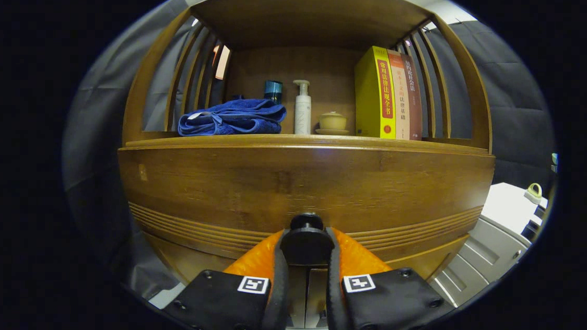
So is the dark cup at pixel <273, 90> further from the camera than 30 cm, would you say? (yes/no)
yes
So is the small lidded bowl at pixel <332, 122> further from the camera than 18 cm, would you say? (yes/no)
yes
So is the drawer at pixel <304, 190> further from the camera than 10 cm, would you say? (yes/no)
yes
